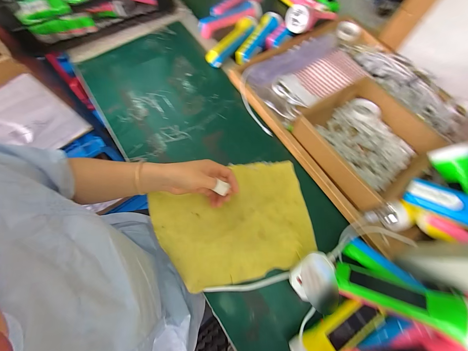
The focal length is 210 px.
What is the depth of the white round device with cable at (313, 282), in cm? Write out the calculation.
Opposite edges: (299, 261), (335, 303)
True size ≈ 9.2 cm
Size in the image = √((335 - 299)² + (303 - 261)²) = 55 px
Depth = focal length × true size / size in the image = 210 × 9.2 / 55 = 35.1 cm
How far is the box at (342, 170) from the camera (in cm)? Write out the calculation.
Opposite edges: (315, 104), (402, 193)
True size ≈ 24.7 cm
Size in the image = √((402 - 315)² + (193 - 104)²) = 124 px
Depth = focal length × true size / size in the image = 210 × 24.7 / 124 = 41.8 cm
